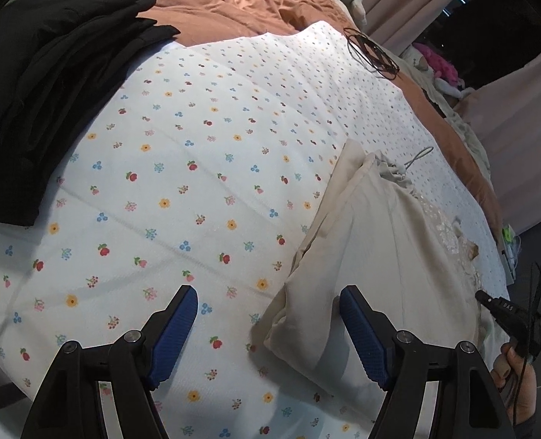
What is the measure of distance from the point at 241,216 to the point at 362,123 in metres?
0.350

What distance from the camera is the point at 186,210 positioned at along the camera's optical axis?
15.2 centimetres

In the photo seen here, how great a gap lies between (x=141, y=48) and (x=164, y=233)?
0.215 m

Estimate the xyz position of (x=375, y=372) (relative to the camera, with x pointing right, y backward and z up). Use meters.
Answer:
(0.038, -0.067, -0.055)

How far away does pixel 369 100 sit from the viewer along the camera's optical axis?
490mm

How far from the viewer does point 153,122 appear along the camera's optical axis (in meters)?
0.169

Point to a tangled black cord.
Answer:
[371, 51]

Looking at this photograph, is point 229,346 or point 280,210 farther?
point 280,210

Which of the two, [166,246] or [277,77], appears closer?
[166,246]

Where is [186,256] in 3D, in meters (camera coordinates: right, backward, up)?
(-0.051, -0.140, -0.023)

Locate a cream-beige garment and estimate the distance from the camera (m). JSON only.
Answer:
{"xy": [373, 250], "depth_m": 0.180}

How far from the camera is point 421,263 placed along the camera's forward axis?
8.80 inches

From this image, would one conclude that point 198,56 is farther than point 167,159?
Yes

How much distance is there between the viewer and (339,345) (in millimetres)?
117

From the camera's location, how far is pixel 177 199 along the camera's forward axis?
15.2 centimetres

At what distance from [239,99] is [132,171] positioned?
14.9cm

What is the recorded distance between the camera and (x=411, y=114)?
0.583 meters

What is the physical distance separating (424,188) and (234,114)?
0.413 m

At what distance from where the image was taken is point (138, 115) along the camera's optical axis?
165 mm

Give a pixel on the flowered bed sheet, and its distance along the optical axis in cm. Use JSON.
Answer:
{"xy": [172, 172], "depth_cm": 15.9}
